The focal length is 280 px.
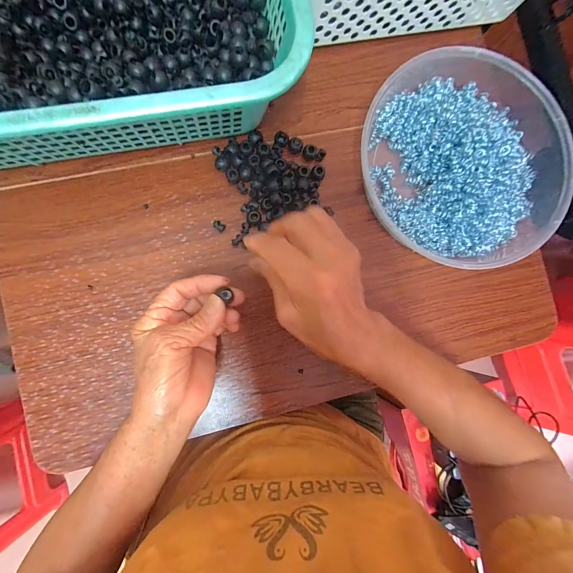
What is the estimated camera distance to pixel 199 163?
0.30 metres

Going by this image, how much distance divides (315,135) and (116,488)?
379 millimetres

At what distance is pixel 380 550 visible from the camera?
0.19 metres

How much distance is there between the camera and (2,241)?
0.26 metres

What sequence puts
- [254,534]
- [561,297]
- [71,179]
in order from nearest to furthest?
[254,534] < [71,179] < [561,297]

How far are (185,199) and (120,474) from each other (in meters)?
0.26

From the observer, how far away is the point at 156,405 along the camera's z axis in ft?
0.65

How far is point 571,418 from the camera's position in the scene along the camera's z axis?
0.76 meters

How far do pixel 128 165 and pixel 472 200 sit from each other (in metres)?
0.35

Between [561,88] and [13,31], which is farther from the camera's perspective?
[561,88]

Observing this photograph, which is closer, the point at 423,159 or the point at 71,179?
the point at 71,179

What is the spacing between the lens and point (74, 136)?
233 millimetres

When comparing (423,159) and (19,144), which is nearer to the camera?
(19,144)

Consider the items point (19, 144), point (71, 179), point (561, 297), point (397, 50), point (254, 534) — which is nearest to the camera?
point (254, 534)

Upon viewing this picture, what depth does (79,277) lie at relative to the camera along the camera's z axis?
27.2cm

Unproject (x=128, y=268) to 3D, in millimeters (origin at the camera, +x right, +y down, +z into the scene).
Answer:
(-163, -18, 281)

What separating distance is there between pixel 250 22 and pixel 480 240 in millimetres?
305

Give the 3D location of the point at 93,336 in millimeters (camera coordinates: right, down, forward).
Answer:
(-194, 50, 272)

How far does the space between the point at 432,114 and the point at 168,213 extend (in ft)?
0.98

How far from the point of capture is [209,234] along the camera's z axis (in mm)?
301

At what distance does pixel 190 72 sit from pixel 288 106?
0.11 m

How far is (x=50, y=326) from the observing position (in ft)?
0.87

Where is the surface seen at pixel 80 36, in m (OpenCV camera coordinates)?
(-0.196, -0.236, 0.265)
